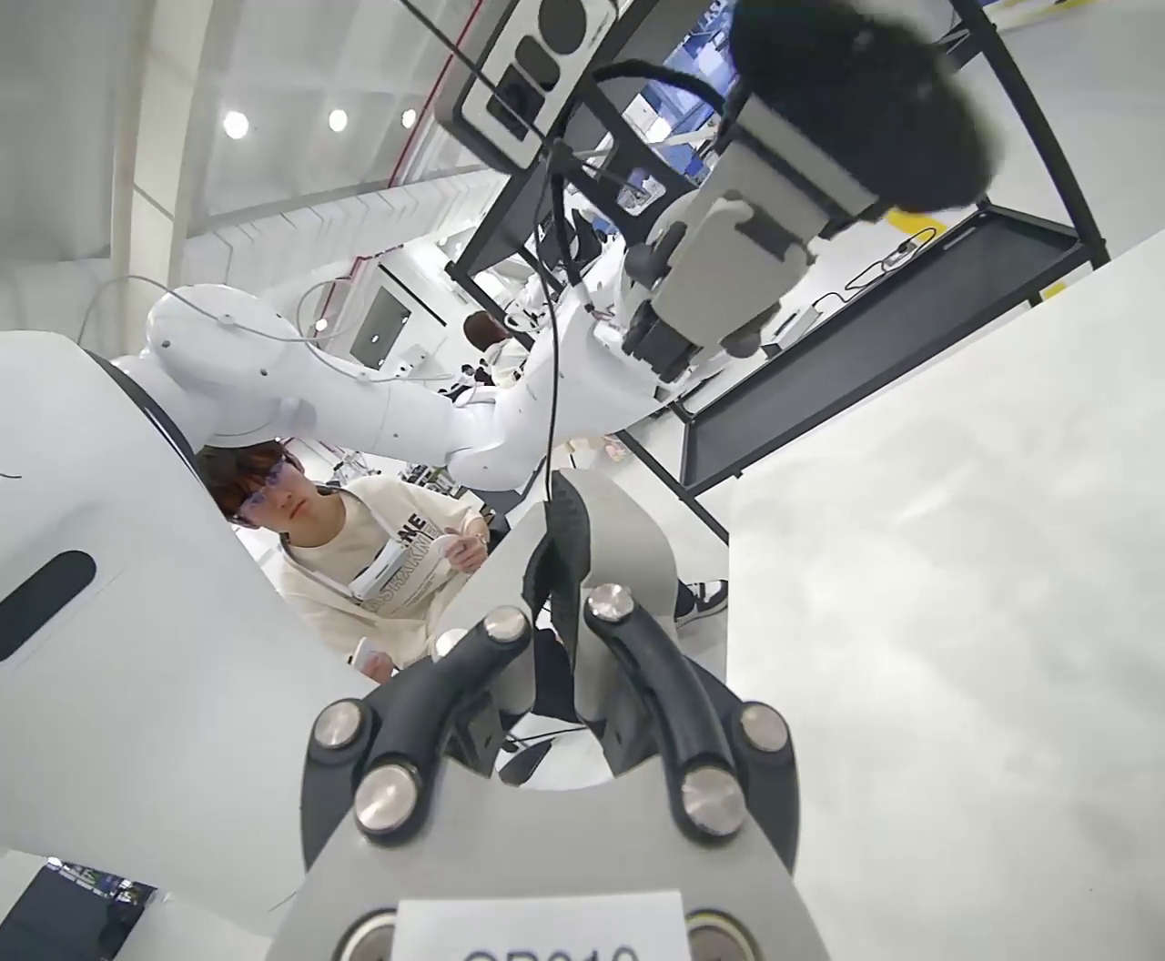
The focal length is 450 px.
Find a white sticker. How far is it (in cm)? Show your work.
Location: (604, 925)
Opposite edges: (396, 925), (684, 925)
Span in pixels = 684 − 396 = 288 px
True span ≈ 3.2 cm
Distance = focal length × true span ÷ span in pixels = 450 × 3.2 ÷ 288 = 5.0 cm
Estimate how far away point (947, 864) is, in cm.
17.7
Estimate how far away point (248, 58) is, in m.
2.53
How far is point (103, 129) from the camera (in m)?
2.29
